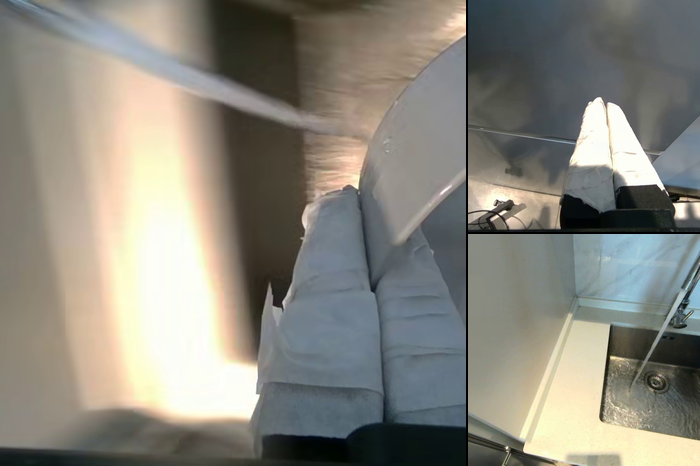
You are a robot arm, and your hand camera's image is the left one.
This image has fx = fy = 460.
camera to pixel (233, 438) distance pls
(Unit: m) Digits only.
0.532
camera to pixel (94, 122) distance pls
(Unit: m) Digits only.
0.562
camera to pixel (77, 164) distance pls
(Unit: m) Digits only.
0.580
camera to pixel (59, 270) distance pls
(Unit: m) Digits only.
0.586
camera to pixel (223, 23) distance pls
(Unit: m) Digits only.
0.516
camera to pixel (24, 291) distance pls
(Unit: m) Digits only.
0.556
